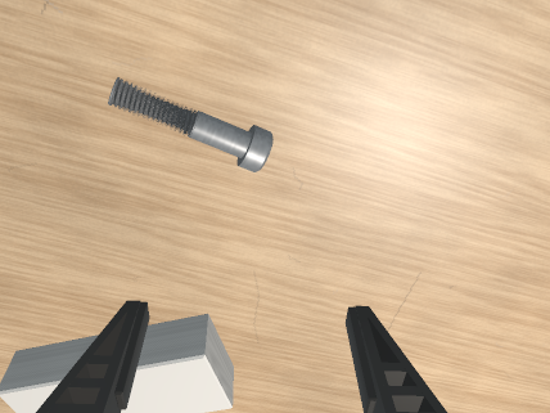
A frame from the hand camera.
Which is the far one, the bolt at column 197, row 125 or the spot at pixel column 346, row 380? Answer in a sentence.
Seen from the camera, of the bolt at column 197, row 125 and the spot at pixel column 346, row 380 the further one is the spot at pixel column 346, row 380.
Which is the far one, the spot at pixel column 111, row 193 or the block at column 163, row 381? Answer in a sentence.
Seen from the camera, of the spot at pixel column 111, row 193 and the block at column 163, row 381 the further one is the block at column 163, row 381.
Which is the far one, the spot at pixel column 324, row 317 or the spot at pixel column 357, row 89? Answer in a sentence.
Seen from the camera, of the spot at pixel column 324, row 317 and the spot at pixel column 357, row 89 the further one is the spot at pixel column 324, row 317.
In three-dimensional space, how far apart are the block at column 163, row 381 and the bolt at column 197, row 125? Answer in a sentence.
The direct distance between the block at column 163, row 381 and the bolt at column 197, row 125 works out to 0.100 meters.
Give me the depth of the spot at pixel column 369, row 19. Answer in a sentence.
The z-distance from the camera to the spot at pixel column 369, row 19 is 0.118 meters.
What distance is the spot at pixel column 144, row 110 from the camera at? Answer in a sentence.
The distance from the camera to the spot at pixel column 144, row 110 is 0.119 meters.
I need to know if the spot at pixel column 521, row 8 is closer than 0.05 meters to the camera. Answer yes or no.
no
